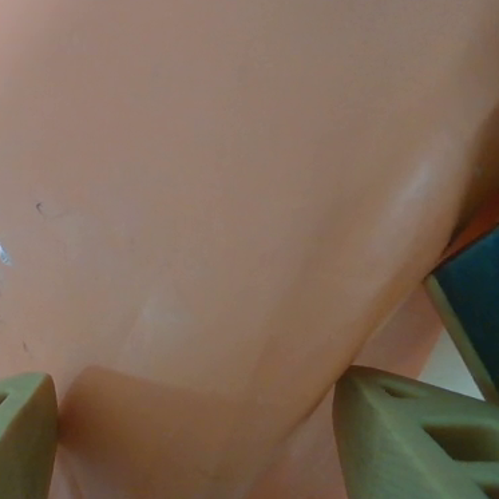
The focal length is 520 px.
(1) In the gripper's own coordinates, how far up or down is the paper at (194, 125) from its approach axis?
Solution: up: 4.2cm
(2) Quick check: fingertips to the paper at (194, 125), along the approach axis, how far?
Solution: 2.5cm
